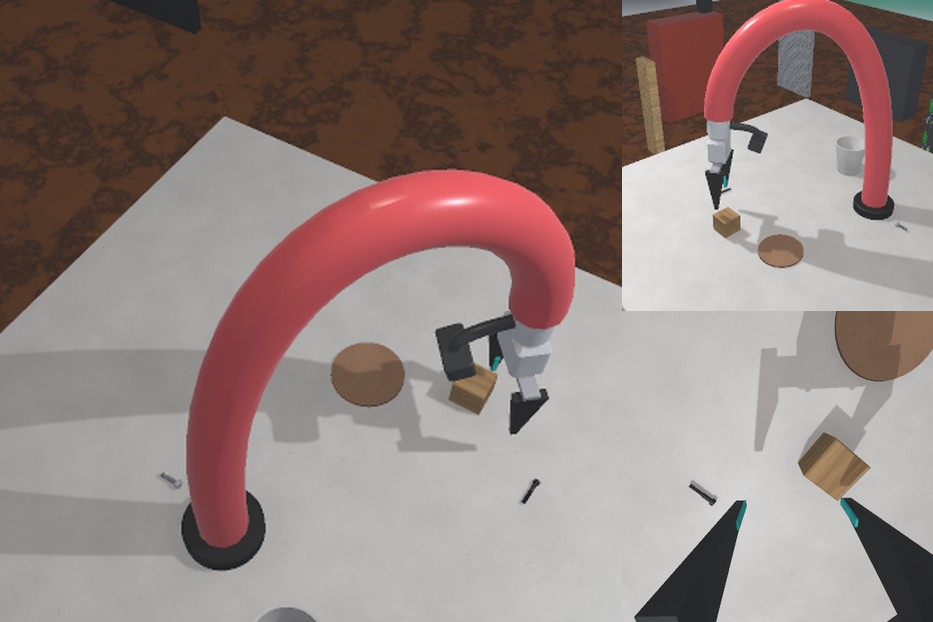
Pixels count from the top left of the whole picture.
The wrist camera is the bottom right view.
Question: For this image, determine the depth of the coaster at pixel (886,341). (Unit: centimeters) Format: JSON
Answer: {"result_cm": 15}

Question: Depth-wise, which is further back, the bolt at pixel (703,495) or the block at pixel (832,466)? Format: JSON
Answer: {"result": "bolt"}

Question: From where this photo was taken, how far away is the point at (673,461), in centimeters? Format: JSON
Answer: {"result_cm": 18}

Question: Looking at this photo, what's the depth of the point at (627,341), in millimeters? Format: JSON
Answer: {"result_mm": 146}

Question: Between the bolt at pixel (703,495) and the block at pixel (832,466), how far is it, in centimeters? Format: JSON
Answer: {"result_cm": 13}

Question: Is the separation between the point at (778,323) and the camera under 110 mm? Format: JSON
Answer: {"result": false}

